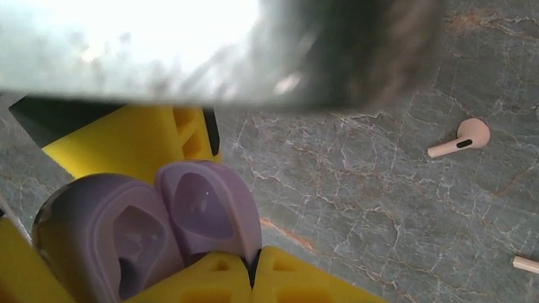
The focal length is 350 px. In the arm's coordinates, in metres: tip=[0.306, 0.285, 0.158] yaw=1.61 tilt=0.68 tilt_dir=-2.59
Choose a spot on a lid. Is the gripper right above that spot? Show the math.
Lid: pixel (208, 208)
Going straight down, the gripper lands at: (337, 216)
Offset right in the picture ≈ -0.004 m
Offset up in the picture ≈ 0.016 m
Picture right, in the arm's axes = (cos(yaw), sin(yaw)) = (cos(1.61), sin(1.61)) = (-0.039, 0.999)
Picture up, in the arm's axes = (-sin(yaw), cos(yaw)) = (-0.999, -0.039)
Move = offset right * picture right + offset up * picture up = -0.004 * (-0.039, 0.999) + 0.016 * (-0.999, -0.039) = (-0.016, -0.005) m
Target = tip + move = (0.306, 0.285) + (-0.016, -0.005) = (0.290, 0.280) m
Distance to move = sqrt((-0.016)^2 + (-0.005)^2) = 0.017 m
Lined up (within 0.02 m)? 0.017 < 0.02, so yes
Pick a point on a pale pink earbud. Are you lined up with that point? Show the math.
Pale pink earbud: pixel (460, 140)
Going straight down, the gripper lands at: (337, 216)
Offset right in the picture ≈ 0.070 m
Offset up in the picture ≈ 0.043 m
Picture right, in the arm's axes = (cos(yaw), sin(yaw)) = (cos(1.61), sin(1.61)) = (-0.039, 0.999)
Picture up, in the arm's axes = (-sin(yaw), cos(yaw)) = (-0.999, -0.039)
Move = offset right * picture right + offset up * picture up = 0.070 * (-0.039, 0.999) + 0.043 * (-0.999, -0.039) = (-0.046, 0.068) m
Target = tip + move = (0.306, 0.285) + (-0.046, 0.068) = (0.260, 0.353) m
Distance to move = sqrt((-0.046)^2 + 0.068^2) = 0.082 m
Lined up (within 0.02 m)? 0.082 >= 0.02, so no
